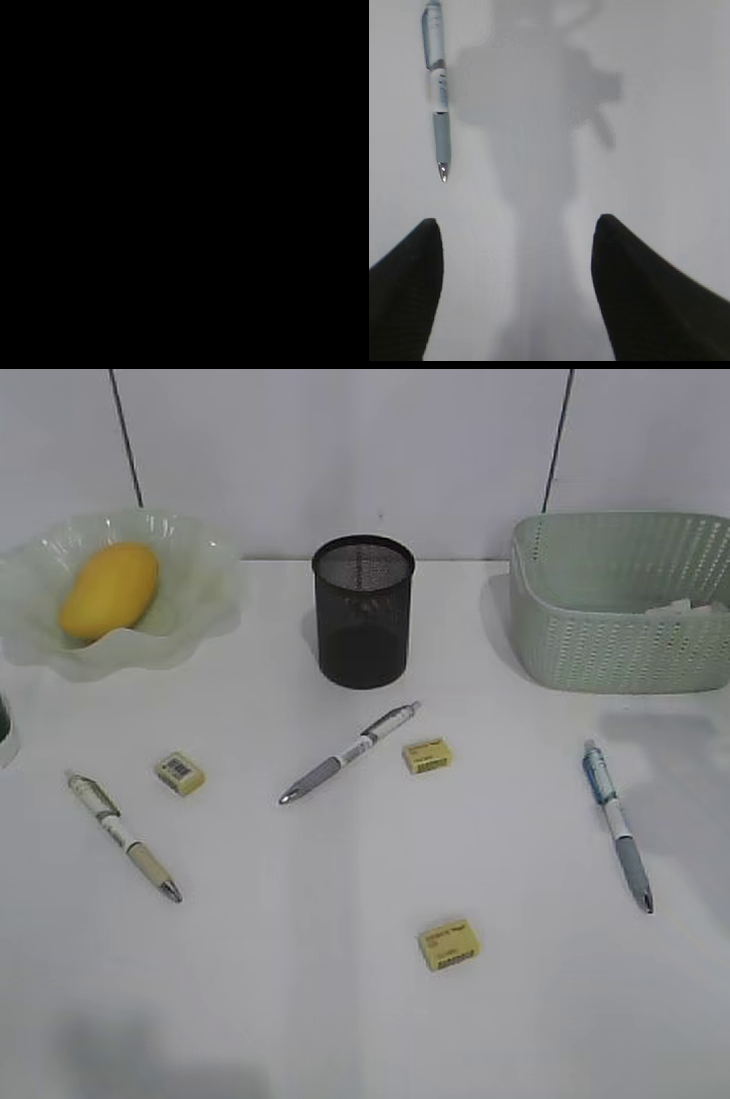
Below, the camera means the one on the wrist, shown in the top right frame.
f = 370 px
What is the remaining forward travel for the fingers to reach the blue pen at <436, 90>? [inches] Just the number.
7.1
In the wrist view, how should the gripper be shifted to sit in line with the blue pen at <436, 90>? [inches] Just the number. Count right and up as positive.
[-2.3, 0.4]
